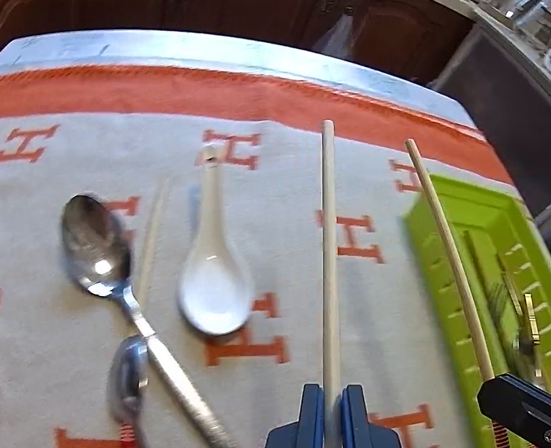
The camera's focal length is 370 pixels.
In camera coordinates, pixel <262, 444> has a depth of 16.5 centimeters.
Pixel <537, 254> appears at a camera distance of 26.8 centimeters.
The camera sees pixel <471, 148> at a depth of 43.2 centimeters.
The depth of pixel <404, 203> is 31.4 centimeters.
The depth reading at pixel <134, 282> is 20.5 centimeters.
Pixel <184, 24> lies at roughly 83.7 centimeters from the camera.
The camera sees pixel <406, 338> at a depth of 22.7 centimeters.
